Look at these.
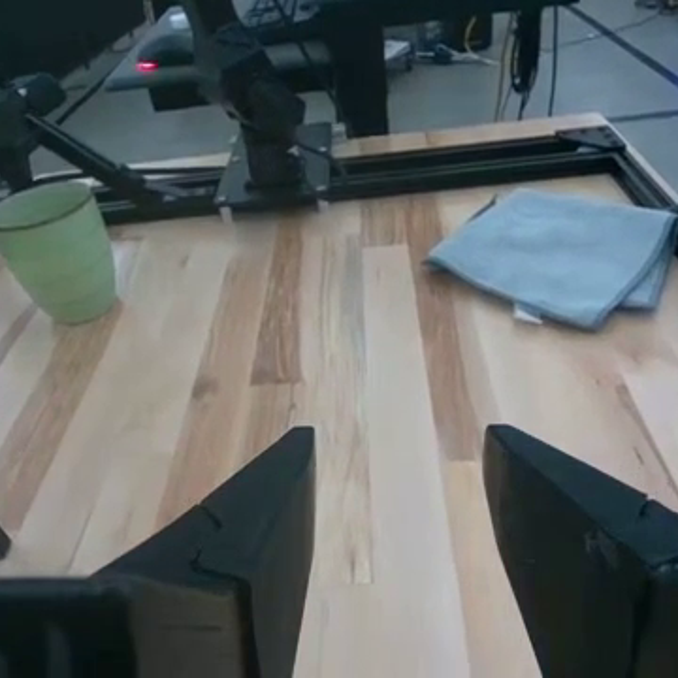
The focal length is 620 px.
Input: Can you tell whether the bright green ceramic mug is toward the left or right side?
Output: left
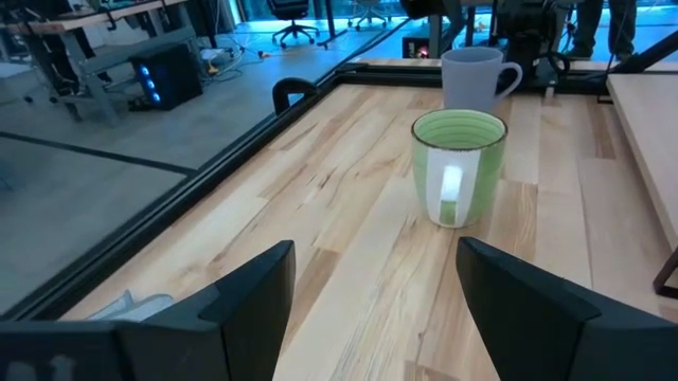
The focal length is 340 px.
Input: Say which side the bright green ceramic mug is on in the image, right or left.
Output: right
